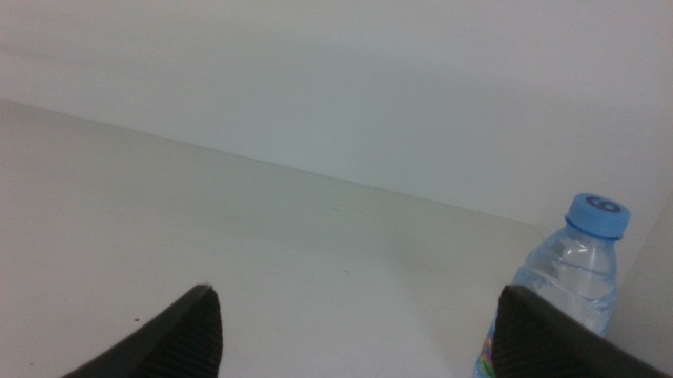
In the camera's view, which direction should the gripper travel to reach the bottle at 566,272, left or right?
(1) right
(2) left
(1)

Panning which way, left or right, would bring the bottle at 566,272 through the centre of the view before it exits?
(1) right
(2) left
(1)

